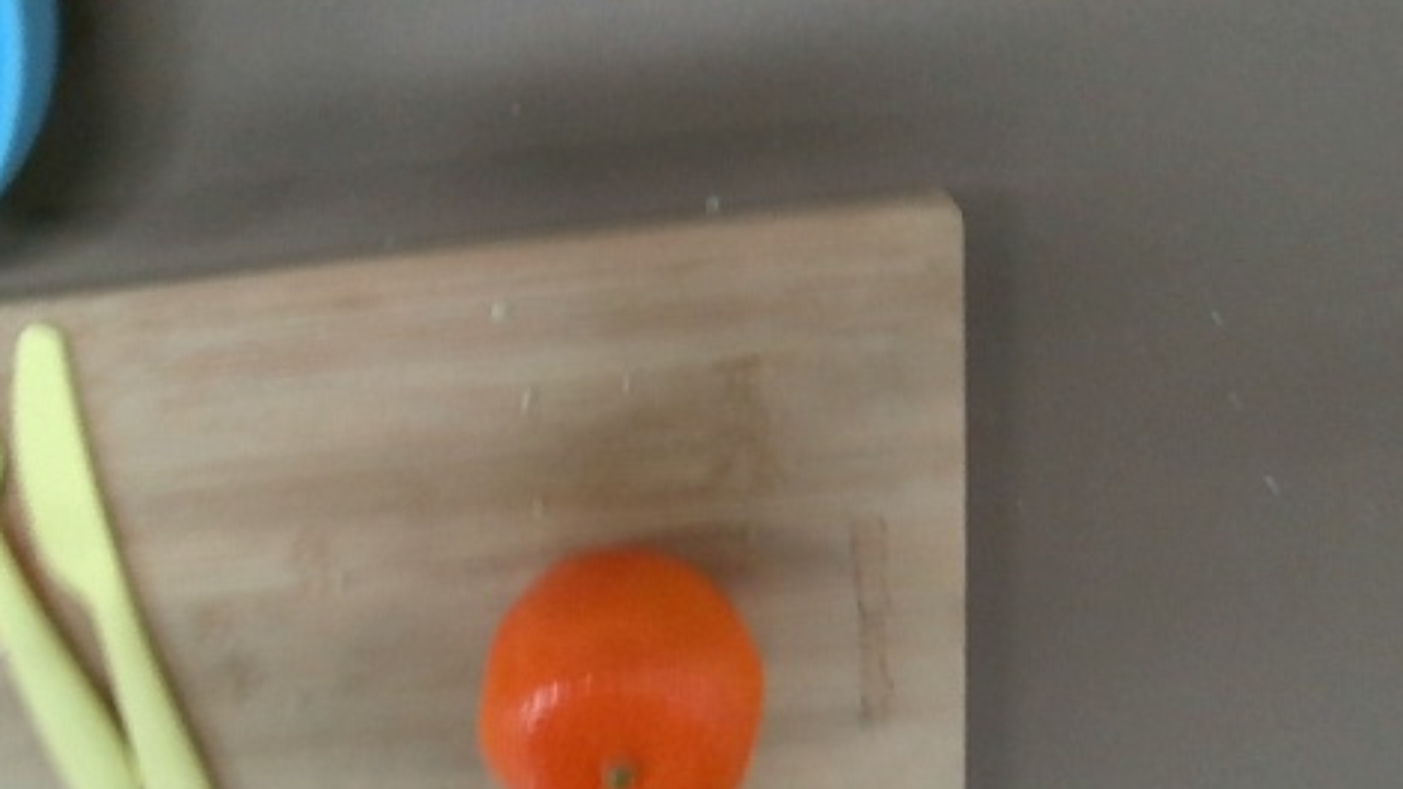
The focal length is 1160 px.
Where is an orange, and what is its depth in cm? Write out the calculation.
Location: (621, 716)
Opposite edges: (488, 673), (759, 715)
Size in pixels = sqrt((759 - 488)^2 + (715 - 673)^2) = 274 px
Real size: about 6.8 cm
Distance = focal length * real size / size in pixels = 1160 * 6.8 / 274 = 28.8 cm
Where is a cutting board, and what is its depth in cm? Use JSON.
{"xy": [355, 451], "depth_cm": 30.7}
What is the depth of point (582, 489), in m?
0.310
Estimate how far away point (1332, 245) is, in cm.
29.2
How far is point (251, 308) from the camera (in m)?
0.292
